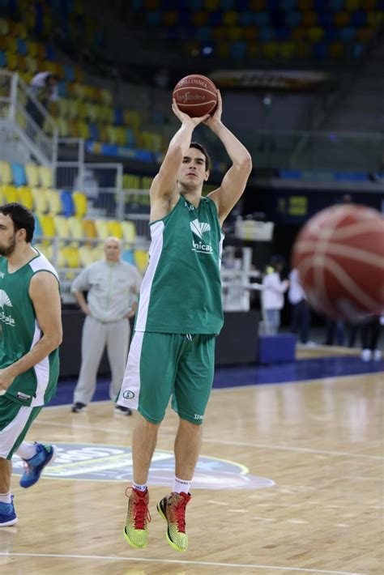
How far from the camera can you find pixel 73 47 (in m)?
23.2

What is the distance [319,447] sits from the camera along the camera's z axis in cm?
932

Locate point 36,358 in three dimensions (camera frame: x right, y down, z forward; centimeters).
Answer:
(-83, 38, 557)

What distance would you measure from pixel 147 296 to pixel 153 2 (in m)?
23.4

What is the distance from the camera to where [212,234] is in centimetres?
543

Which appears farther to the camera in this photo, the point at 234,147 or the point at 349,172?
the point at 349,172

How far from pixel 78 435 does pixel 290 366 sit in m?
8.13

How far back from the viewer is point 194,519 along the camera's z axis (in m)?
6.31

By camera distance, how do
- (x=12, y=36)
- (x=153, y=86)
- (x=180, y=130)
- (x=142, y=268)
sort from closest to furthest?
(x=180, y=130), (x=142, y=268), (x=12, y=36), (x=153, y=86)

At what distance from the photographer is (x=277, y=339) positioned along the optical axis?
17.5m

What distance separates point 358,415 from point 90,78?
44.7 ft

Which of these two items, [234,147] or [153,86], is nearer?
[234,147]

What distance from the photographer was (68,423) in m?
10.1

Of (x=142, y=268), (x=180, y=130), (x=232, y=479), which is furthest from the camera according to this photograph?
(x=142, y=268)

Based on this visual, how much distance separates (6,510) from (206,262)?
1867 mm

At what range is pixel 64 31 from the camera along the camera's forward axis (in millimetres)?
23391

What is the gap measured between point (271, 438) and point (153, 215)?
4853 mm

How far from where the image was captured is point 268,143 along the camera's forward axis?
23.5 meters

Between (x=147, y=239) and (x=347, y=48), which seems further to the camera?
(x=347, y=48)

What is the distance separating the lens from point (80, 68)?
23.0 meters

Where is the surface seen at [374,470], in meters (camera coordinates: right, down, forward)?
(1.45, 1.45, 8.30)

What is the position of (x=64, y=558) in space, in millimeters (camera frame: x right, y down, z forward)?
(-645, 1370, 5285)

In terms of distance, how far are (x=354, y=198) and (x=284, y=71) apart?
3753 millimetres
